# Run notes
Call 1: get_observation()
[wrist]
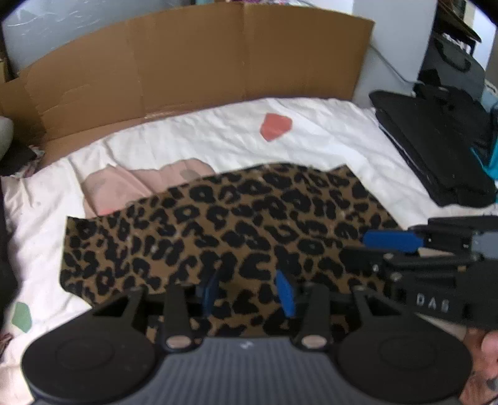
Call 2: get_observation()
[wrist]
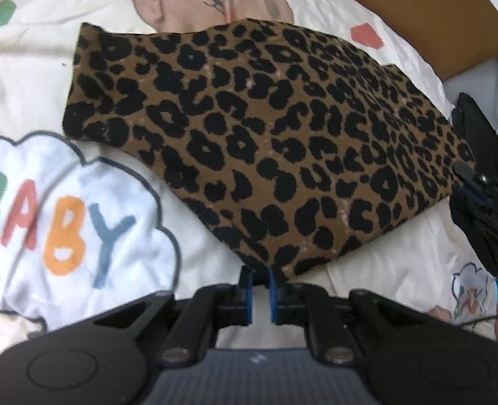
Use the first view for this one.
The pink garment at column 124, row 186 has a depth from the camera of 25 centimeters.
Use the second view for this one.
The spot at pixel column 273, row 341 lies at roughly 14 centimeters from the camera.
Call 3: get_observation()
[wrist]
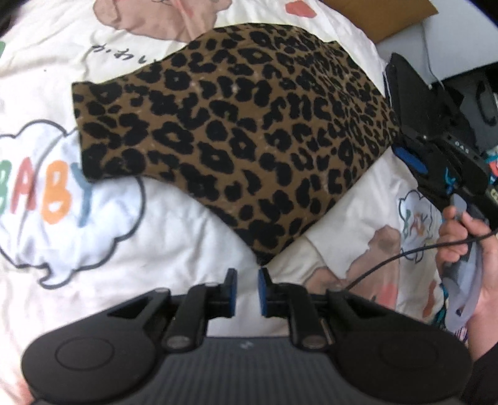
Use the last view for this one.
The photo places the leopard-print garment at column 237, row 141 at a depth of 16 centimeters.
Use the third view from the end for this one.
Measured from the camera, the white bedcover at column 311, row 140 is 29 centimeters away.
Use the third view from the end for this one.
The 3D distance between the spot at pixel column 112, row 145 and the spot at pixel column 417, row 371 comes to 40 centimeters.
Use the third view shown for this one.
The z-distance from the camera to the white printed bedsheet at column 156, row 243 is 14 centimeters.
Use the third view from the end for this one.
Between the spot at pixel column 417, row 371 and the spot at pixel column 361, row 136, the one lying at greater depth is the spot at pixel column 361, row 136.
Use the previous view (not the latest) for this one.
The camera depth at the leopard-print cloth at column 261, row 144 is 16 centimeters.
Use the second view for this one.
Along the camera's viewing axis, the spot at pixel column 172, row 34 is 15 centimeters out.
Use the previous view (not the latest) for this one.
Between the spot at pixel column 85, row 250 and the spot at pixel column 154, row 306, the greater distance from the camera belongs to the spot at pixel column 85, row 250.
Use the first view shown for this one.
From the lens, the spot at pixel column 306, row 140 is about 29 centimeters away.
